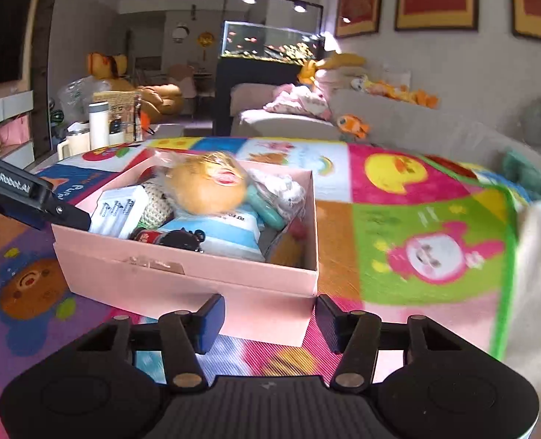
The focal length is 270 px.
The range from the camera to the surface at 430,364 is 0.054 m.
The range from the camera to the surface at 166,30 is 4.308 m.
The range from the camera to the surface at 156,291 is 0.146 m.
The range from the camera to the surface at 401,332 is 0.082 m.
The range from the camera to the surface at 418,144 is 1.073 m.
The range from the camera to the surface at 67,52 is 2.316 m.
